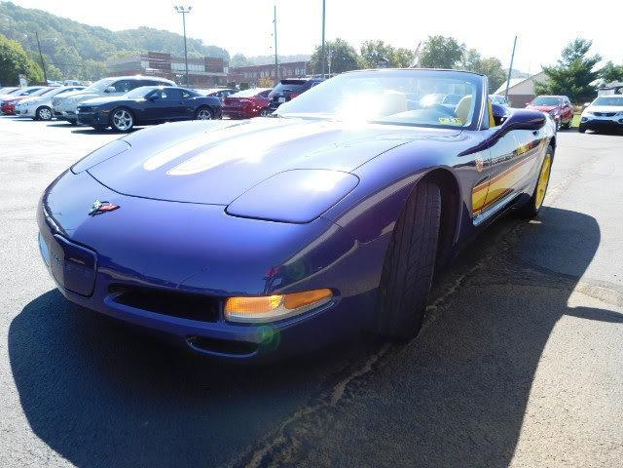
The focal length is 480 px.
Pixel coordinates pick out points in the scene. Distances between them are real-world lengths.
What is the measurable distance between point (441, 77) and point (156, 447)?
2.76m

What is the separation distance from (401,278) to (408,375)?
38 centimetres

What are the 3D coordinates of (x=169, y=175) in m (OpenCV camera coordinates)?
(-0.57, -0.23, 1.90)

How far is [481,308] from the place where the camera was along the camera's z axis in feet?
8.14

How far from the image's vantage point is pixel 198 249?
145 cm

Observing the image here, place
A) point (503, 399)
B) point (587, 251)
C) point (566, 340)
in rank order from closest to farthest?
point (503, 399)
point (566, 340)
point (587, 251)

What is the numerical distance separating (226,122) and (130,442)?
203 centimetres

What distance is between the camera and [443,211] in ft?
7.55

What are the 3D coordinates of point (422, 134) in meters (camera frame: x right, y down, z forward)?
(0.55, -0.50, 2.36)

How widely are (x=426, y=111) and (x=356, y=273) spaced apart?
5.00 ft

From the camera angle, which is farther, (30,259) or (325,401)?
(30,259)

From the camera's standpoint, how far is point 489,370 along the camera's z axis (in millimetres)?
1918

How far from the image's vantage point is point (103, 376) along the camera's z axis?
175 centimetres

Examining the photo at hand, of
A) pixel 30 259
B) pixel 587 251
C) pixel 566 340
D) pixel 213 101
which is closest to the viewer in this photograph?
pixel 566 340

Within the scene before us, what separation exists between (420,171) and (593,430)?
1088 millimetres

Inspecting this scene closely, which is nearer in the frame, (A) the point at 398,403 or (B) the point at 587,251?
(A) the point at 398,403

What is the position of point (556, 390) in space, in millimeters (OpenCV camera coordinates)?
(940, 600, 1824)

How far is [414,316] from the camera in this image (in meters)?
1.96

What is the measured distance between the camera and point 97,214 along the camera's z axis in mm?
1689

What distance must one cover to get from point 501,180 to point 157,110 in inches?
452

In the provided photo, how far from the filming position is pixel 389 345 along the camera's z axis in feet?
6.77

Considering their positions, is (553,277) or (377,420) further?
(553,277)

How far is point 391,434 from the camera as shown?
154 cm
